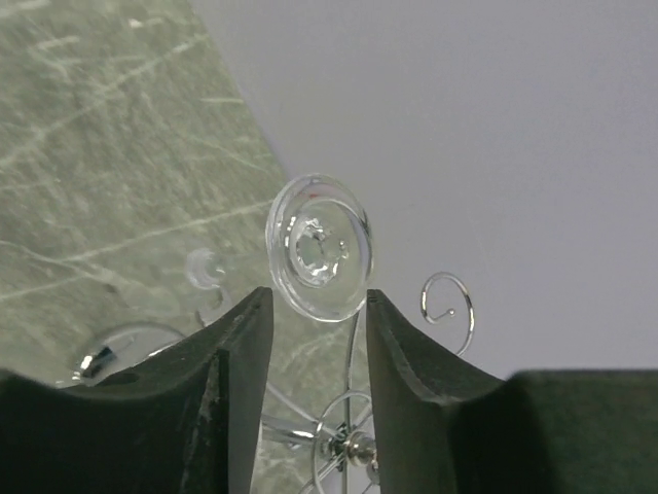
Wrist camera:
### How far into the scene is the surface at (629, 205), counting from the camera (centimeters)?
39.3 centimeters.

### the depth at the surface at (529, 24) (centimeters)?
36.9 centimeters.

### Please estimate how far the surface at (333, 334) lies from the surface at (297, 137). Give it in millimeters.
290 millimeters.

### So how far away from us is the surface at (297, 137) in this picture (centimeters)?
59.7 centimeters.

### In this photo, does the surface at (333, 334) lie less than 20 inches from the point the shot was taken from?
No.

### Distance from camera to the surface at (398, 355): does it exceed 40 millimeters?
Yes.

